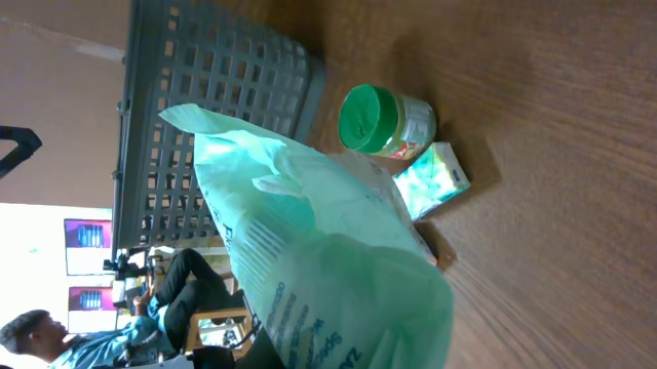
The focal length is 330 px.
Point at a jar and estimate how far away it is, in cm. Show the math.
Position in the image: (386, 122)
Opposite edges: (340, 110), (433, 138)
Size in pixels = √((433 − 340)² + (138 − 110)²) = 97 px
Physical size ≈ 9.9 cm
Distance = focal length × physical size ÷ size in pixels = 330 × 9.9 ÷ 97 = 33.7 cm
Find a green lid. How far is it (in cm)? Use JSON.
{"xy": [368, 112], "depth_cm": 31.8}
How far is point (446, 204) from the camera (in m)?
0.33
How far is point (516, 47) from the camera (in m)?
0.28
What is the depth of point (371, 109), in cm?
31.4
